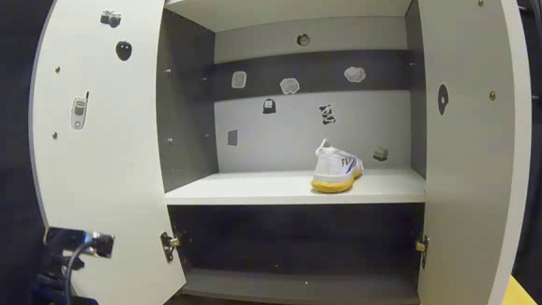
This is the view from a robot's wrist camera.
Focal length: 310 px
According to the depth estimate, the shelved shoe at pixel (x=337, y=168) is 44.1 cm from the camera.
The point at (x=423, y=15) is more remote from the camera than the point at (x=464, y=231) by 12.7 cm.
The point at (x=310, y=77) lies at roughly 70.9 cm from the camera.
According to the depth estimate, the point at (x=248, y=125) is 77.0 cm from the camera.
